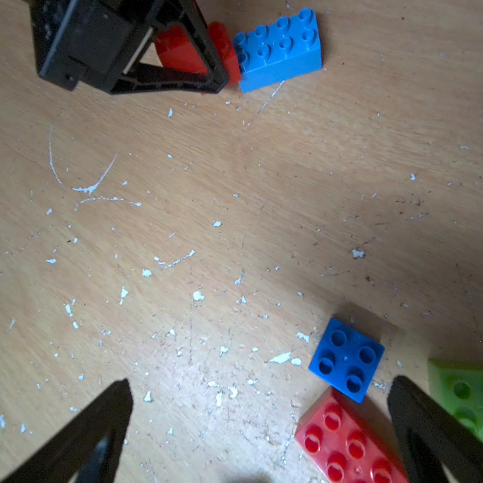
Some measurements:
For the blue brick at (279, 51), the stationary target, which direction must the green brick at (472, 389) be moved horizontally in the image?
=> Left.
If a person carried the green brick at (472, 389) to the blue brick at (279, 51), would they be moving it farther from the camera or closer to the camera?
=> Farther.
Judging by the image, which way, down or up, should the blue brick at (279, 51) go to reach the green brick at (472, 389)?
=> Down.
